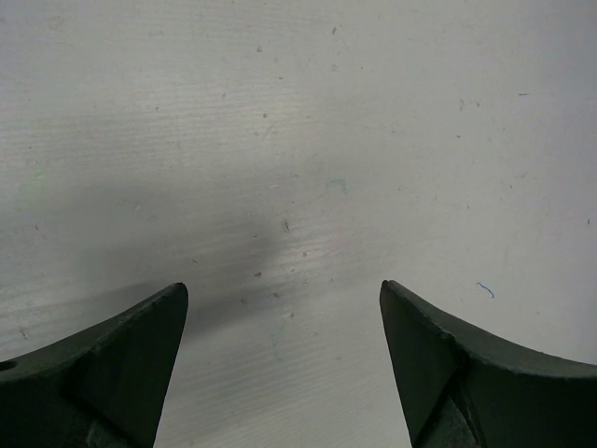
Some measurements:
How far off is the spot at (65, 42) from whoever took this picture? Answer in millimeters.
142 mm.
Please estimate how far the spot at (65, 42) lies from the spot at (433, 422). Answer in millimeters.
183 mm.
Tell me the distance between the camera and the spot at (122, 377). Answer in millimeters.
92 mm.
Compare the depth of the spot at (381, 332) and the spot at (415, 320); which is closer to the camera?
The spot at (415, 320).
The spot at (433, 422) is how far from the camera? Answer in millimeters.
92 mm.
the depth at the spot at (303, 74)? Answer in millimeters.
186 mm.
